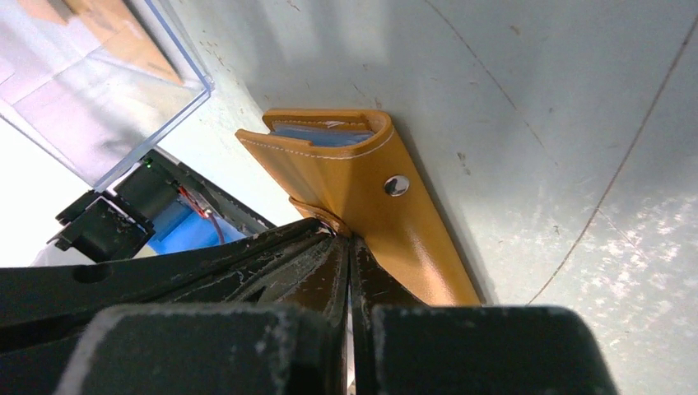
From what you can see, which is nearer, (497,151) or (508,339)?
(508,339)

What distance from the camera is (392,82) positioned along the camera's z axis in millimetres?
82

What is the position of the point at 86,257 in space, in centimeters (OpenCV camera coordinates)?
(-28.7, 6.4, 37.9)

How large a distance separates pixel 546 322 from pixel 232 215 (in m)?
0.41

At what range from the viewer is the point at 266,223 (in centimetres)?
34.1

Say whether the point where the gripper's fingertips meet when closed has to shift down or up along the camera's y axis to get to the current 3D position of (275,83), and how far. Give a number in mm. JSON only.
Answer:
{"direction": "up", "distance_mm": 56}

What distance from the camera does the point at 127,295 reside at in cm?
9.8

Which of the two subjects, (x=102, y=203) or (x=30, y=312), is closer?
(x=30, y=312)

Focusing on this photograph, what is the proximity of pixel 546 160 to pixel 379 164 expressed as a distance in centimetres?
4.0

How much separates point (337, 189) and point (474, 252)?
0.05m

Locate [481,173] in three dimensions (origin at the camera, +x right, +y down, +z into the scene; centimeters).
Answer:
(3.2, -0.6, 8.7)

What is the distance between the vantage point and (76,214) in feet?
1.28

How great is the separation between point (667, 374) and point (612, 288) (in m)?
0.04

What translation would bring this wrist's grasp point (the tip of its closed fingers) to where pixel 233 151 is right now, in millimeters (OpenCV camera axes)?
(-74, -47, 72)

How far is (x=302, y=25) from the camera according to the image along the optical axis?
0.285 feet

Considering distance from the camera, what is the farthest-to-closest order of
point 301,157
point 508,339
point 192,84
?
point 192,84 → point 301,157 → point 508,339

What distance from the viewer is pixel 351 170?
97 mm

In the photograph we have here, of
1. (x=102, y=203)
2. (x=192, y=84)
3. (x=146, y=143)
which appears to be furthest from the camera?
(x=102, y=203)

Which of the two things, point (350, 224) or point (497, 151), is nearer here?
point (497, 151)

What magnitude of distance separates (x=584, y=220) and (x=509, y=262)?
0.122 feet

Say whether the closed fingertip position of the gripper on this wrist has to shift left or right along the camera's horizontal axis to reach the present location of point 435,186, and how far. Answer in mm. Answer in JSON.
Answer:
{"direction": "right", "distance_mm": 25}

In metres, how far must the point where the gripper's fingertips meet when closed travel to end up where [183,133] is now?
0.20

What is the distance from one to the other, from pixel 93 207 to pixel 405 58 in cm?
44.1

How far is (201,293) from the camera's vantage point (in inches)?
4.20

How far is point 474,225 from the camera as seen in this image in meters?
0.11

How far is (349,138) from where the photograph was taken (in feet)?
0.34

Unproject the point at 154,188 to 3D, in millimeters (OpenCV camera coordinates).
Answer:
(-246, -13, 437)
